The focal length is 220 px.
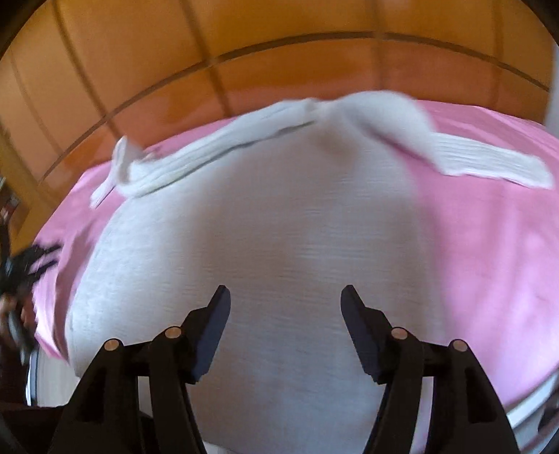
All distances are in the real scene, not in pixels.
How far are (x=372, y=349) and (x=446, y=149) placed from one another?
26.1cm

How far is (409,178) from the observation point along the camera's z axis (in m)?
0.193

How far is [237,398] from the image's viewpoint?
0.113 meters

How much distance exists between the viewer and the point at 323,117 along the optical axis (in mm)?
299

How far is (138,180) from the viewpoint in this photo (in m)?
0.293

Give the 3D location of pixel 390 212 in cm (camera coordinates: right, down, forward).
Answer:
(9.4, -1.3, 17.3)

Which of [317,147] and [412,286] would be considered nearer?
[412,286]

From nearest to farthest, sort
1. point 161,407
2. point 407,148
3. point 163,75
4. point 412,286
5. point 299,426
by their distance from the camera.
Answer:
point 161,407 < point 299,426 < point 412,286 < point 407,148 < point 163,75

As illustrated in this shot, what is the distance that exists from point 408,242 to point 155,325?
0.715 feet

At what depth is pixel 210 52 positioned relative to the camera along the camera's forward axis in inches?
14.68

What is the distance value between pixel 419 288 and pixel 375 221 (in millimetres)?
66

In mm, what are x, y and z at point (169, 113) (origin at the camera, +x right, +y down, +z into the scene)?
(-301, -313, 498)

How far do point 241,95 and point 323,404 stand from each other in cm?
57.4

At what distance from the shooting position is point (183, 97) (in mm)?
465

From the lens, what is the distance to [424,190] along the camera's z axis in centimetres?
17.9

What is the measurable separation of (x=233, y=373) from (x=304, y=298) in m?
0.073

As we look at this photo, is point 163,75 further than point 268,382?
Yes

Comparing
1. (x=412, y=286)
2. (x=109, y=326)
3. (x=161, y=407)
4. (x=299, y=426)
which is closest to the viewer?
(x=161, y=407)

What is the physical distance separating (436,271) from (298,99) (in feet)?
1.576

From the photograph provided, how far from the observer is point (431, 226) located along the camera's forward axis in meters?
0.154

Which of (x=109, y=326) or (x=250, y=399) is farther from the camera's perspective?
(x=109, y=326)

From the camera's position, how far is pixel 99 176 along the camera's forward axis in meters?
0.428

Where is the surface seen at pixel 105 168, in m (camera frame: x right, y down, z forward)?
(-0.470, -0.163, 0.451)
